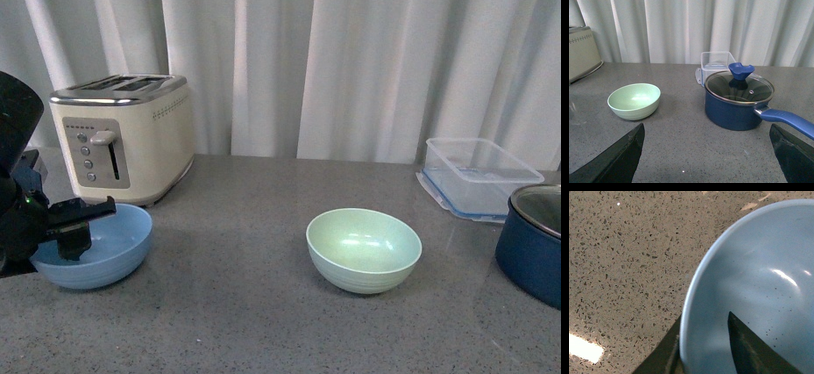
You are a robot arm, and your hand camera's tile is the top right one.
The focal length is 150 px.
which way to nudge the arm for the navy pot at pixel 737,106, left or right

right

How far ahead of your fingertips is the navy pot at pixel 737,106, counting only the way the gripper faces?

193 millimetres

